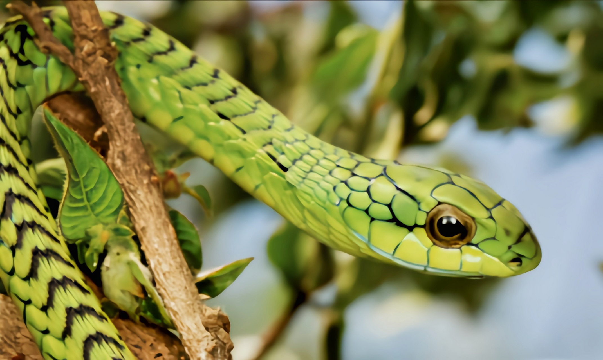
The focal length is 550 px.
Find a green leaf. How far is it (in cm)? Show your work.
Pixel: (83, 183)
Edge pixels: (46, 108), (96, 224)
Size in the image = sqrt((96 - 46)^2 + (224 - 108)^2) = 126 px
Actual size ≈ 2.3 cm
Distance from the camera = focal length * actual size / size in the image = 550 * 2.3 / 126 = 10.0 cm
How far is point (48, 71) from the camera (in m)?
0.104
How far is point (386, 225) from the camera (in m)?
0.103
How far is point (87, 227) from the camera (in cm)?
10.3
